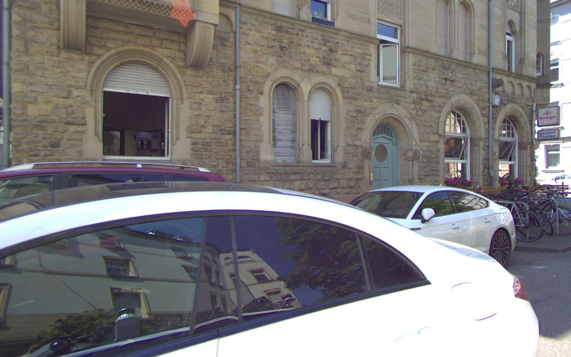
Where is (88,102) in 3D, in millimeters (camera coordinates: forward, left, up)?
(7083, 3924, 1459)

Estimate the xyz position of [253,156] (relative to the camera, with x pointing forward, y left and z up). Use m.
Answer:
(8.98, 0.80, 0.53)

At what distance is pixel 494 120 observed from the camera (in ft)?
47.8

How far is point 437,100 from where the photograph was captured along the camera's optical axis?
1272 centimetres

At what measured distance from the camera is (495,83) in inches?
554

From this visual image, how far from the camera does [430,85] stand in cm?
1257

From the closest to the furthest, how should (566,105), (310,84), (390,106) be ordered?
(310,84), (390,106), (566,105)

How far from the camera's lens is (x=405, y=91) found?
11819 millimetres

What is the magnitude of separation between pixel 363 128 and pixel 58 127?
792 centimetres

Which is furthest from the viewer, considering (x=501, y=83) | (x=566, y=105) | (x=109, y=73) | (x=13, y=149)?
(x=566, y=105)

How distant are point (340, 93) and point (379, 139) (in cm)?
240

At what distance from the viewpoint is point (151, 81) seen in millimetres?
7879

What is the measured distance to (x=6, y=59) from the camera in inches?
250

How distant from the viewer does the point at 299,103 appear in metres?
9.74

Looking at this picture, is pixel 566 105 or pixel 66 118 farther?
pixel 566 105

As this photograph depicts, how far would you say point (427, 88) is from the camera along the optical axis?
12403mm

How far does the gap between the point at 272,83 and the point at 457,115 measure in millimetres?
8241

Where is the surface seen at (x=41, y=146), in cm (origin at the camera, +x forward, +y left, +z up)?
(666, 458, 58)

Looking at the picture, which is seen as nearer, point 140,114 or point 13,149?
point 13,149

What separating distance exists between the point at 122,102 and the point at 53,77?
18.5ft

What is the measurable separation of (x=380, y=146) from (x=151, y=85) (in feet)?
28.4

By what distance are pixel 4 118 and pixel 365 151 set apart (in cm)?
878

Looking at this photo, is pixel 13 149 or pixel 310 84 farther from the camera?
pixel 310 84
